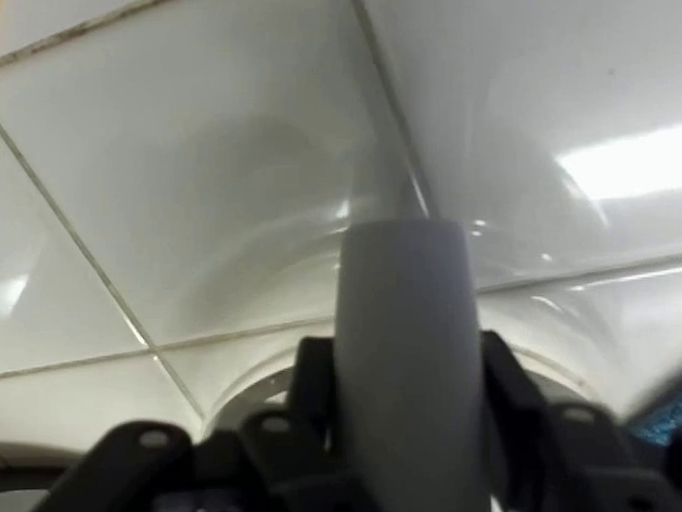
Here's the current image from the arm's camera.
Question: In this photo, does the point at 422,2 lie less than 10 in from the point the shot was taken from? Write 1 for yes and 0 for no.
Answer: 1

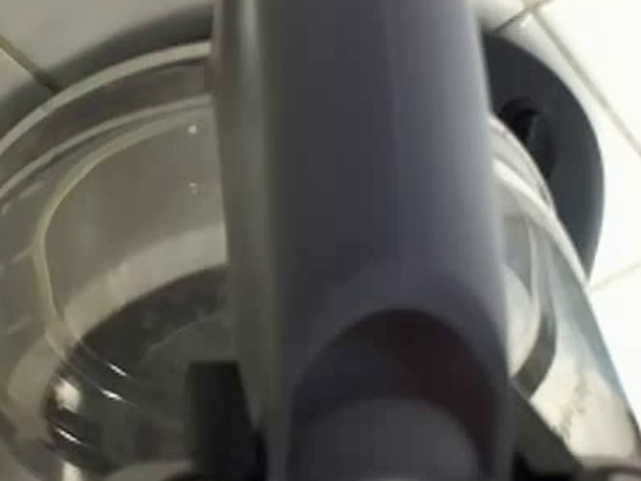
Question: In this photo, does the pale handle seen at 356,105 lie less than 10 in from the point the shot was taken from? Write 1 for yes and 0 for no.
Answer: 1

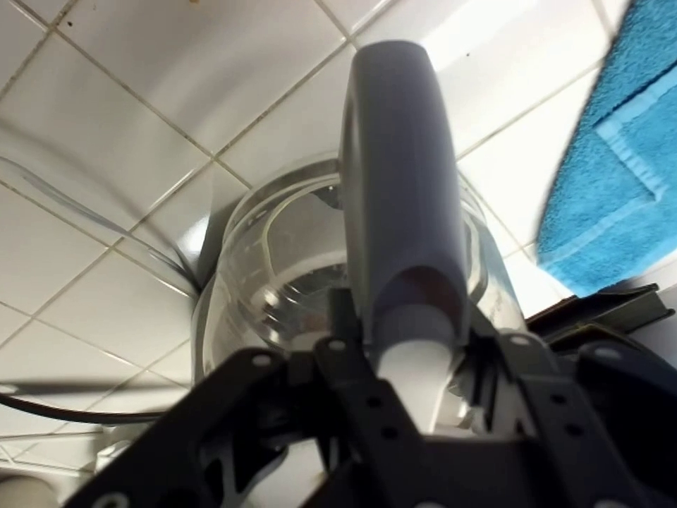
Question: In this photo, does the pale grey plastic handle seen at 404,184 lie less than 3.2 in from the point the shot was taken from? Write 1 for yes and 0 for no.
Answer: 0

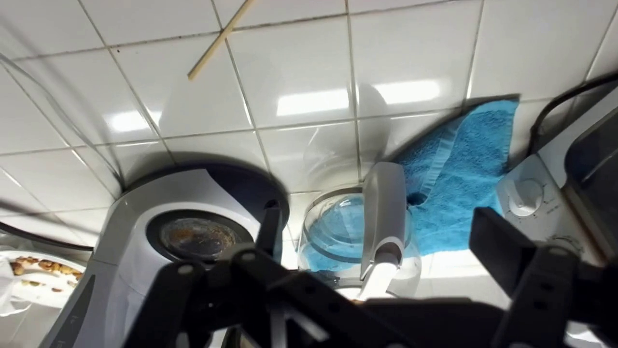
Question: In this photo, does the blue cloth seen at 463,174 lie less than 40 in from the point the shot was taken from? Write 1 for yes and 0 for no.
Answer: 1

